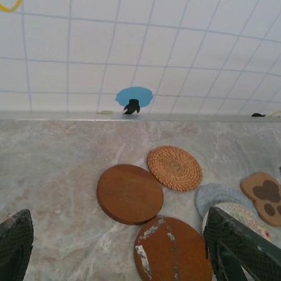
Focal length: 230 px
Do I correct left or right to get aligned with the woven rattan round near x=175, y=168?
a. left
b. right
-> b.
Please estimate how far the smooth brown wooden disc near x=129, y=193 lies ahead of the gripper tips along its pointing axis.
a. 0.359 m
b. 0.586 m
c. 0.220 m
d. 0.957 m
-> c.
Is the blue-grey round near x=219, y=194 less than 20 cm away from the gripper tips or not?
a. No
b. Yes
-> a.
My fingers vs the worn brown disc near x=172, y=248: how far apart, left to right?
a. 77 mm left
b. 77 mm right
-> b.
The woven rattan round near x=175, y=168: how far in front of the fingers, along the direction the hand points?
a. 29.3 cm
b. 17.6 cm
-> a.
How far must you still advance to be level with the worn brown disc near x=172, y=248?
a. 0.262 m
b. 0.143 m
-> b.
